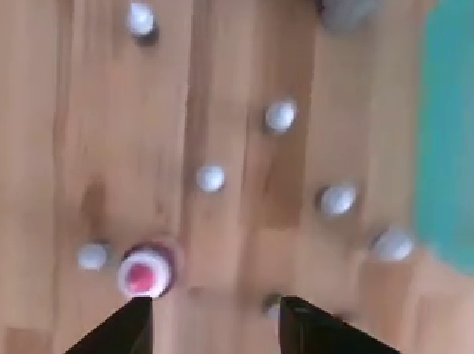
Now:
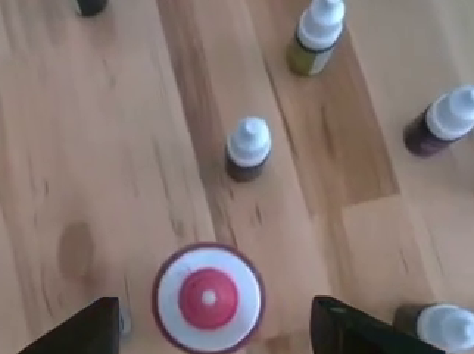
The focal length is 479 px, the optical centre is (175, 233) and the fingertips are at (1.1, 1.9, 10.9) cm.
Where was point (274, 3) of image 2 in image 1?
[268, 83]
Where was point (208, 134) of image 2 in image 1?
[195, 152]
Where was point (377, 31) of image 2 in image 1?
[327, 120]
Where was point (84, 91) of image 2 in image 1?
[125, 99]
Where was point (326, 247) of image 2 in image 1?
[242, 247]
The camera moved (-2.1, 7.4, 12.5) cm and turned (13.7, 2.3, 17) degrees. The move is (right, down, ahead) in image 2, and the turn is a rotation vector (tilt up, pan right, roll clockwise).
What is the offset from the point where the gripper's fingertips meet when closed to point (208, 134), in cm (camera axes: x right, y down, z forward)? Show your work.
Match in image 1: (195, 152)
Lens distortion: small
Corrected for the turn = (195, 152) rotated by (-13.7, -2.3, -17) degrees = (168, 266)
Disparity in y = 266 - 134 = 132 px
Pixels from centre = 266 - 233 = 33 px
Depth = (focal length · move down - pixels from centre · move ahead) / disparity = (479 · 7.4 - 33 · 12.5) / 132 = (3544.6 - 412.5) / 132 = 3132.1 / 132 = 23.7 cm
Right of the camera = (x - centre x) · depth / focal length = (208 - 175) · 23.7 / 479 = 1.6 cm
Down from the camera = (y - centre y) · depth / focal length = (134 - 233) · 23.7 / 479 = -4.9 cm
Offset = (right, down, depth) - fingertips = (1.6, -4.9, 23.7) - (1.1, 1.9, 10.9) = (0.5, -6.8, 12.8) cm
Is that point where the fingertips would close? no
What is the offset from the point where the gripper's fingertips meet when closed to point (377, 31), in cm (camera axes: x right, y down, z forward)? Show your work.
Match in image 1: (327, 120)
Lens distortion: small
Corrected for the turn = (327, 120) rotated by (-13.7, -2.3, -17) degrees = (280, 201)
Disparity in y = 201 - 31 = 170 px
Pixels from centre = 201 - 233 = -32 px
Depth = (focal length · move down - pixels from centre · move ahead) / disparity = (479 · 7.4 - (-32) · 12.5) / 170 = (3544.6 - (-400)) / 170 = 3944.6 / 170 = 23.2 cm
Right of the camera ≈ 9.9 cm
Down from the camera ≈ -9.9 cm
Offset = (right, down, depth) - fingertips = (9.9, -9.9, 23.2) - (1.1, 1.9, 10.9) = (8.8, -11.8, 12.3) cm
Is that point where the fingertips would close? no
